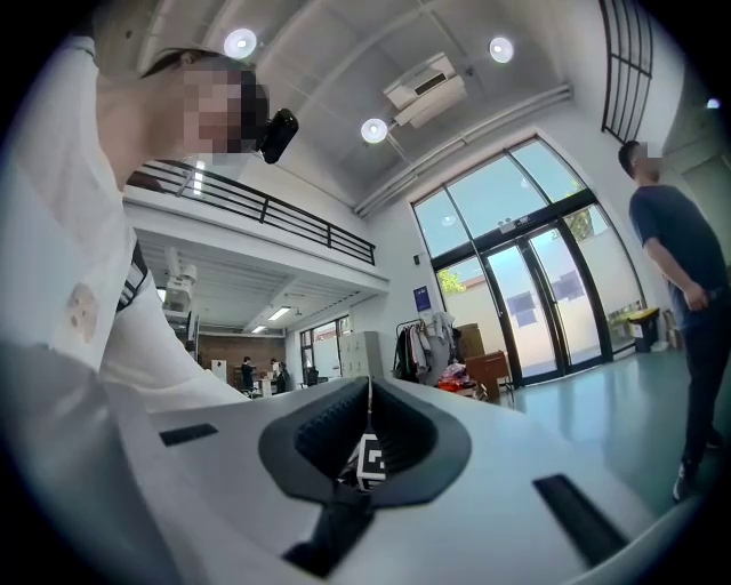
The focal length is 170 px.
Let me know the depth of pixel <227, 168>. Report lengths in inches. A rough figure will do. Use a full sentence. Pixel <227, 168> appears at a camera distance of 123 inches.
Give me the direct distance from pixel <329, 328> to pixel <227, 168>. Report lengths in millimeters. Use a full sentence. The 3D distance between pixel <329, 328> and pixel <227, 168> comes to 5641 millimeters.
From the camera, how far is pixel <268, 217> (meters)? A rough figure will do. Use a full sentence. From where the picture was taken, pixel <268, 217> is about 2.68 meters away.
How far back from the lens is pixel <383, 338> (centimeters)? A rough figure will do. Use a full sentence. The camera sees pixel <383, 338> at a depth of 387 centimeters.
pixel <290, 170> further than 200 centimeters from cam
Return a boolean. True
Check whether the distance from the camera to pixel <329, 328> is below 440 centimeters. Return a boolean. False
